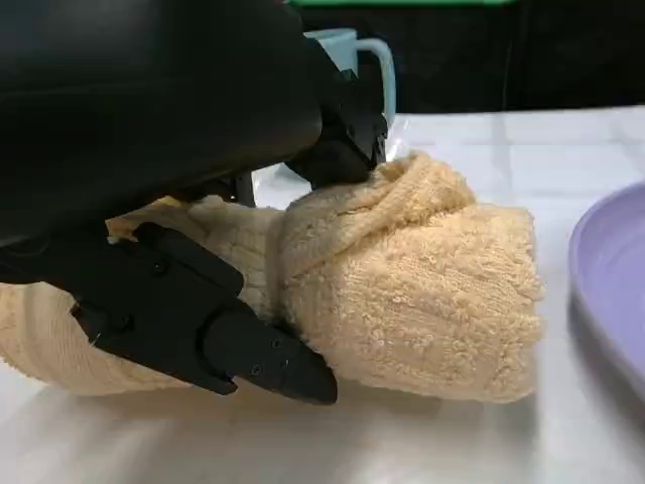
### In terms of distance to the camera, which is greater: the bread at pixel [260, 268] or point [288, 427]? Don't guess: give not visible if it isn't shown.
not visible

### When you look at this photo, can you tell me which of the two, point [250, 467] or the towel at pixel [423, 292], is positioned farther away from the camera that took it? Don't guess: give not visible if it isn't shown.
Point [250, 467] is farther.

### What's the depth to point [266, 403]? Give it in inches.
That's 5.8 inches.

